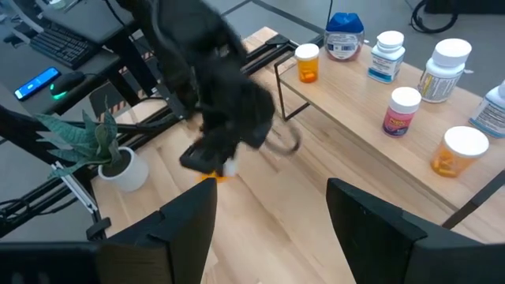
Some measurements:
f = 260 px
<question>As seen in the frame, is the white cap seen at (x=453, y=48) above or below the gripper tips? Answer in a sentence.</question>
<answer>In the frame, the white cap seen at (x=453, y=48) is above the gripper tips.</answer>
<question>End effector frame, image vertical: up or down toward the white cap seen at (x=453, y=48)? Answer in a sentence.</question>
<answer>Shift up, then it points at the white cap seen at (x=453, y=48).</answer>
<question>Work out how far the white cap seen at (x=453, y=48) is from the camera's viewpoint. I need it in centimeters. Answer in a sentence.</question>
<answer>It's 36.4 cm away.</answer>
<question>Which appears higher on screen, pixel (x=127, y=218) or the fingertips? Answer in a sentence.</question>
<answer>In the picture, the fingertips appear higher than pixel (x=127, y=218).</answer>
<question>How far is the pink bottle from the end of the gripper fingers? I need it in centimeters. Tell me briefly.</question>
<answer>34.6 cm away.</answer>
